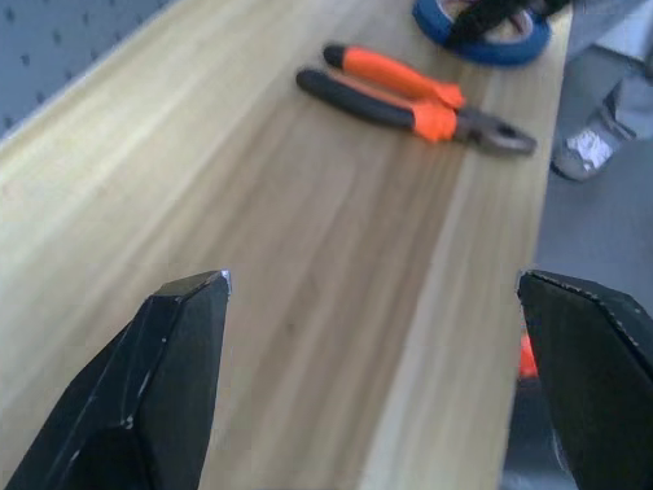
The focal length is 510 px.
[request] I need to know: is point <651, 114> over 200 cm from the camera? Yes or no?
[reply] no
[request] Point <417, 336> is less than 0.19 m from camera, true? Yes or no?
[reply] no
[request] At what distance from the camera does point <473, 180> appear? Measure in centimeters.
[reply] I'd say 31.5 cm.
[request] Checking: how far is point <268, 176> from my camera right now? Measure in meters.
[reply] Roughly 0.289 m.
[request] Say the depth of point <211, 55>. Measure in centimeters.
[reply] That's 34.4 cm.
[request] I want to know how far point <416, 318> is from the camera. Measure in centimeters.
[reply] It's roughly 25.1 cm from the lens.
